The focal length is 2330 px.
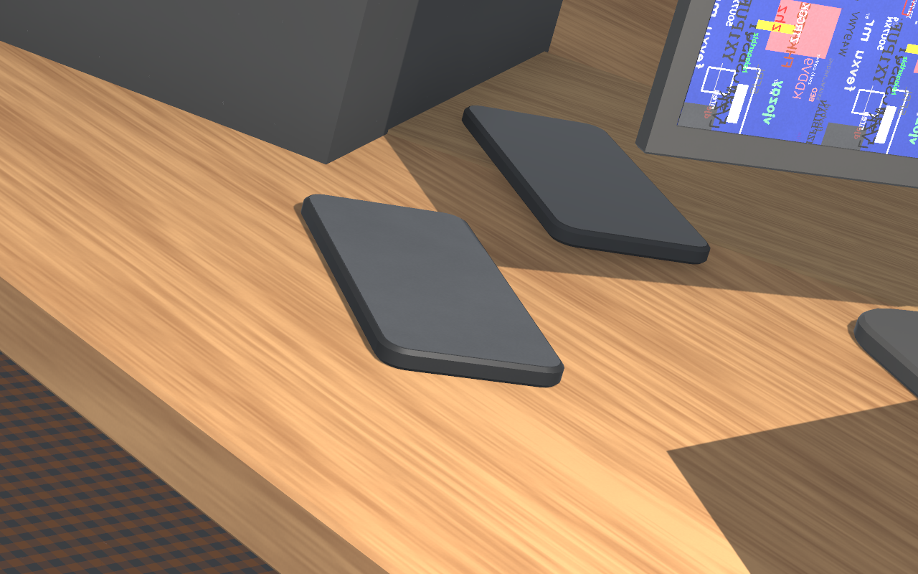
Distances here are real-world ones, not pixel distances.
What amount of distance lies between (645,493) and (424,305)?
0.414 feet

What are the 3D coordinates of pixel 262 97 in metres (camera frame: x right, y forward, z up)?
(-0.084, 0.994, 0.081)

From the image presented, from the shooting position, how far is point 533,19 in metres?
1.212

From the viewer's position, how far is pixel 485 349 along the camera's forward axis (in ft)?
2.702

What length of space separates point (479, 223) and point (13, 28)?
0.230m

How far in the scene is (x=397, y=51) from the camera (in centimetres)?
102.6

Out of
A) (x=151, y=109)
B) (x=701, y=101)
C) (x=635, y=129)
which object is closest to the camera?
(x=701, y=101)

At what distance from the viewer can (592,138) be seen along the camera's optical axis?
1.096m

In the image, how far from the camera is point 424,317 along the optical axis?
2.745 feet

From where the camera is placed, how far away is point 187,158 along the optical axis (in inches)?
37.55

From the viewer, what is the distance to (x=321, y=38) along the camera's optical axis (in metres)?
0.978

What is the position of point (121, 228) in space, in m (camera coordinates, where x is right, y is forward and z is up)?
(-0.125, 0.863, 0.022)

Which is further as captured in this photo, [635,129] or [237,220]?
[635,129]

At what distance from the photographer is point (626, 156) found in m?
1.083

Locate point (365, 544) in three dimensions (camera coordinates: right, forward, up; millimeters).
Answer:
(-27, 683, -76)

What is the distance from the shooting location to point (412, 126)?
106.7 cm

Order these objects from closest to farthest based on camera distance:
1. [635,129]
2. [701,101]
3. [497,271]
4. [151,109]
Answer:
[701,101], [497,271], [151,109], [635,129]

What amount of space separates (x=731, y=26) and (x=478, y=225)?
212 mm

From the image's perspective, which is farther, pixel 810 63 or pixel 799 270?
pixel 799 270

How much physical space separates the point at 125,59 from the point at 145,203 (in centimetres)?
13.9

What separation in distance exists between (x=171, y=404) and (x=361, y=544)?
9.2 centimetres

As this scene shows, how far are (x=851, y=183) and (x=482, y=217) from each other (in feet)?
0.878

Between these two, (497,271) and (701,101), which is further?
(497,271)
